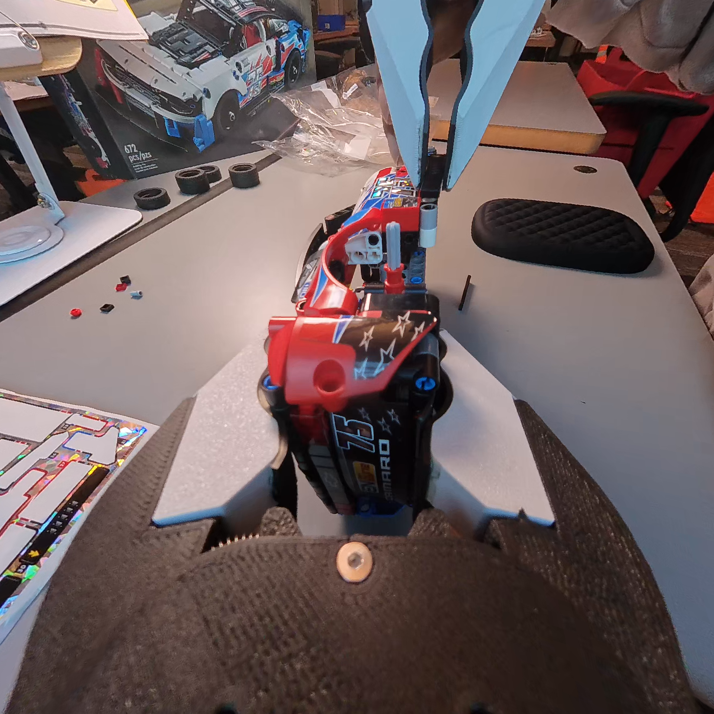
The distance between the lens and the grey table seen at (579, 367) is 23 cm.
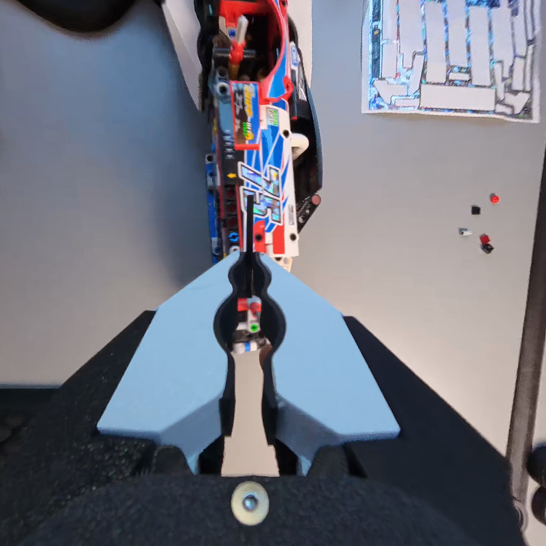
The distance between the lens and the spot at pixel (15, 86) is 26 cm.
